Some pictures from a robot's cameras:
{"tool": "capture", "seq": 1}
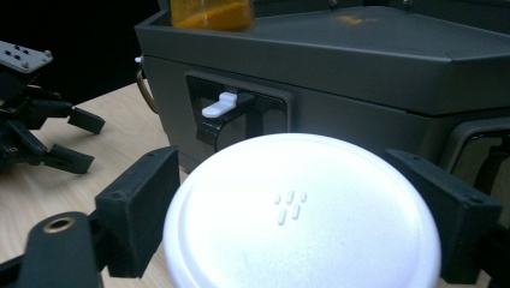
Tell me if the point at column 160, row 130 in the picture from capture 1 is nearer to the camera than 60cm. yes
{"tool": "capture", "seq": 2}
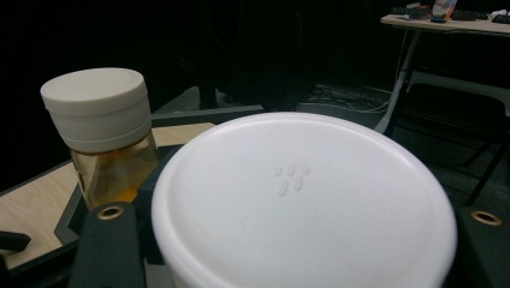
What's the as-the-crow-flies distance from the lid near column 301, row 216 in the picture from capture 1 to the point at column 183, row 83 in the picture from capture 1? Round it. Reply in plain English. Looks like 17cm.
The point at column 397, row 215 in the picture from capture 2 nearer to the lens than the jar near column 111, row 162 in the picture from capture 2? yes
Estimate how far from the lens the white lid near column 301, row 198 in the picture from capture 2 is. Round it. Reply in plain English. Around 7cm.
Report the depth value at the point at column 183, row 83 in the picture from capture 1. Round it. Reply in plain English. Close to 21cm.
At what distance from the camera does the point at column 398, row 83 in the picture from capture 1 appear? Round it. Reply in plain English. The depth is 12cm.
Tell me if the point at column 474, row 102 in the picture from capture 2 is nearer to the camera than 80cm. no
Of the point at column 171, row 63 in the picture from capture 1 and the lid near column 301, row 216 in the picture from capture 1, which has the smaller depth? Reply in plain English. The closer one is the lid near column 301, row 216 in the picture from capture 1.
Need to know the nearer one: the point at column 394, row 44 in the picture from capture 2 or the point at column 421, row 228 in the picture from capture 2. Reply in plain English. the point at column 421, row 228 in the picture from capture 2
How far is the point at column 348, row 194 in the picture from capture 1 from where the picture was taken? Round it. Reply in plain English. That's 7cm.
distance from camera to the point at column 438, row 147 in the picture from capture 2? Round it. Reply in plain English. It's about 174cm away.
